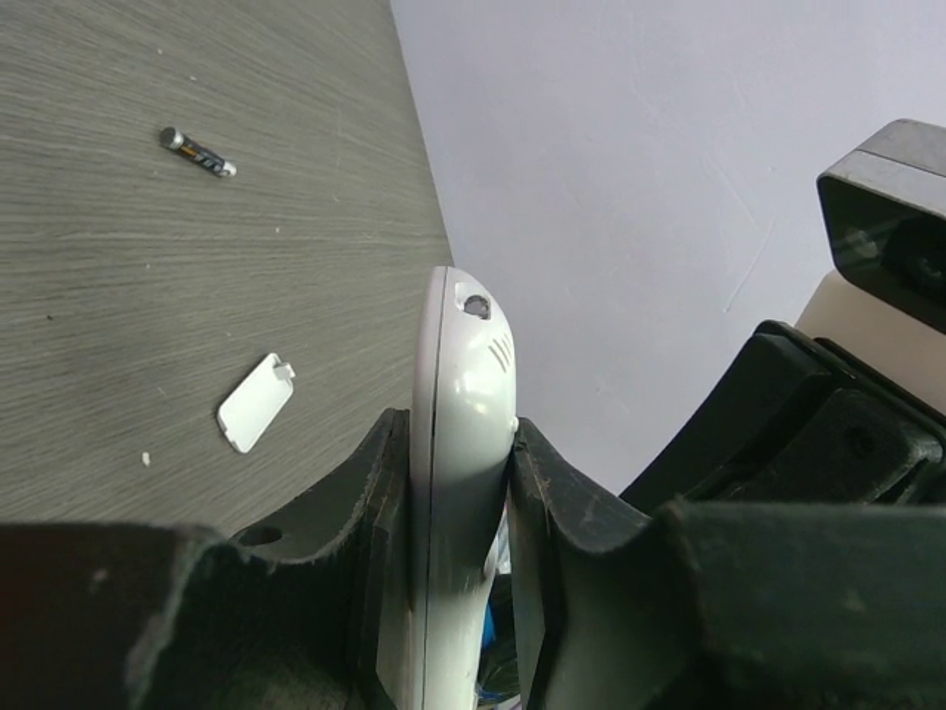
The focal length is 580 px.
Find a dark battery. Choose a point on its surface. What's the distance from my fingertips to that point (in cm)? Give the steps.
Where the fingertips would meet: at (461, 429), depth ≈ 14.9 cm
Dark battery: at (175, 141), depth ≈ 27.3 cm
Ahead = object depth - fingertip depth = 27.3 - 14.9 = 12.4 cm
Right of the fingertips ≈ -13.9 cm
Down from the fingertips ≈ -12.1 cm
Total distance = sqrt(ahead^2 + right^2 + down^2) = sqrt(12.4^2 + (-13.9)^2 + (-12.1)^2) = 22.2 cm
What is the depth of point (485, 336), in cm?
10.4
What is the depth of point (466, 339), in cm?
10.2
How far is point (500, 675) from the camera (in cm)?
15.2
